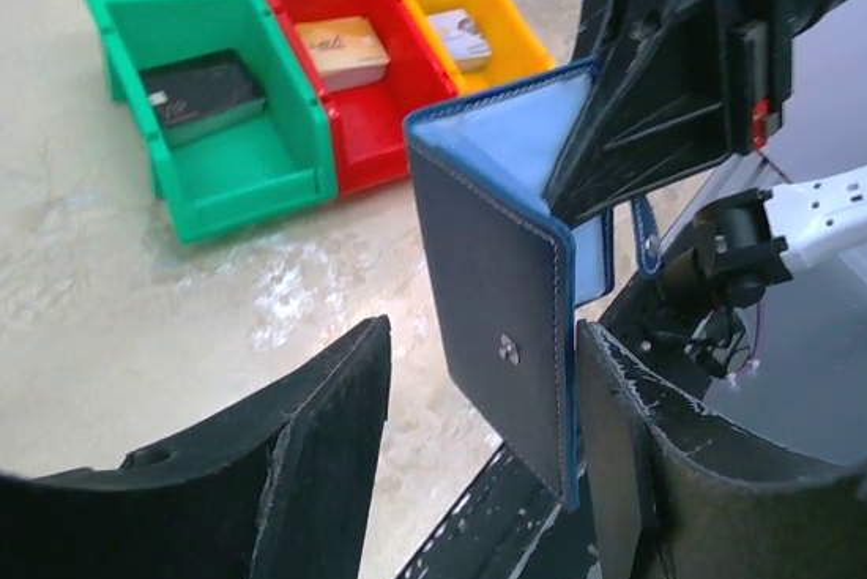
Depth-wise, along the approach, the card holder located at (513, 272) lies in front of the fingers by 2.3 cm.
